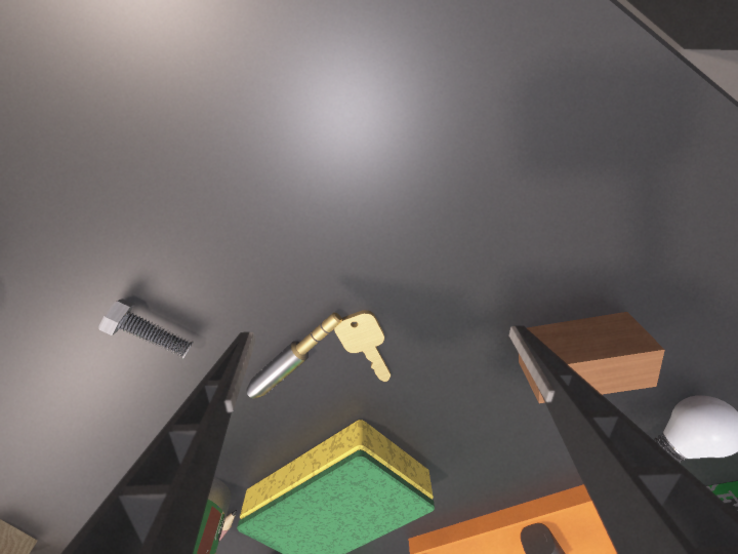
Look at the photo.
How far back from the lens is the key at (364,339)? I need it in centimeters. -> That's 21.0 centimeters.
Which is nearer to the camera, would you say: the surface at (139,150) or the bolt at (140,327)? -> The surface at (139,150), it seems.
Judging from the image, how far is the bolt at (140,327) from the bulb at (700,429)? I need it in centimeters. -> ~29.7 centimeters
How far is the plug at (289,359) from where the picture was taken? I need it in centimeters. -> Depth: 20.5 centimeters.
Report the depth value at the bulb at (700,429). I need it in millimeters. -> Its depth is about 218 millimeters.
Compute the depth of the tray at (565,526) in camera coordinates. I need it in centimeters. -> Roughly 30.4 centimeters from the viewpoint.
